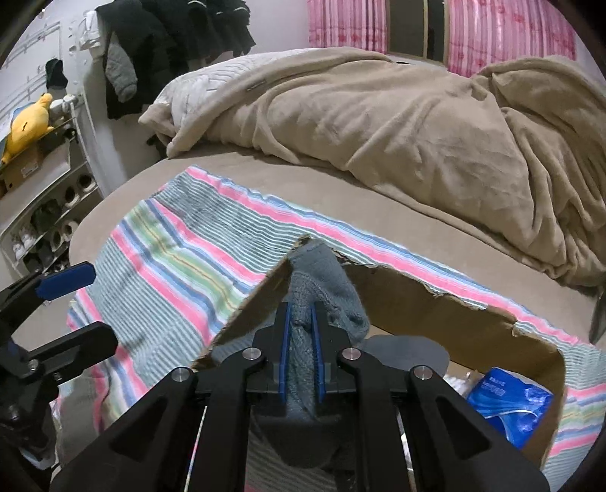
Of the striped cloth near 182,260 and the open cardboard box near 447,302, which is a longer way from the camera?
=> The striped cloth.
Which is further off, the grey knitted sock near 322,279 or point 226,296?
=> Point 226,296.
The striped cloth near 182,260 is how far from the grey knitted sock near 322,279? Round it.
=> 20 cm.
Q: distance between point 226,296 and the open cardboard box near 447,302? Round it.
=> 20 cm.
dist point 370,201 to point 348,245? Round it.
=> 15 cm.
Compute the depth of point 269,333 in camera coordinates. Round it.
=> 9 cm.
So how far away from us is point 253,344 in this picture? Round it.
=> 9 cm.
